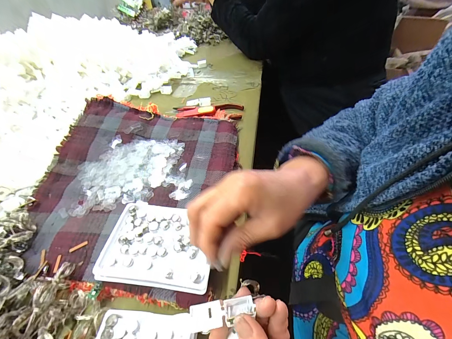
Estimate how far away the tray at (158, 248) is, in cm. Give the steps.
Opposite edges: (98, 257), (210, 273)
Physical size parallel to the image plane ≈ 13.8 cm
Size in pixels = √((210 - 98)² + (273 - 257)²) = 113 px
Focal length ≈ 230 px
Depth = focal length · physical size / size in pixels = 230 · 13.8 / 113 = 28.1 cm
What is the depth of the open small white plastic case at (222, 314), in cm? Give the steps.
Opposite edges: (189, 321), (255, 307)
Physical size parallel to the image plane ≈ 5.9 cm
Size in pixels = √((255 - 189)² + (321 - 307)²) = 67 px
Depth = focal length · physical size / size in pixels = 230 · 5.9 / 67 = 20.3 cm
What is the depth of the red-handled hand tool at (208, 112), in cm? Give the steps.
Opposite edges: (173, 108), (243, 110)
Physical size parallel to the image plane ≈ 15.0 cm
Size in pixels = √((243 - 173)² + (110 - 108)²) = 70 px
Depth = focal length · physical size / size in pixels = 230 · 15.0 / 70 = 49.3 cm
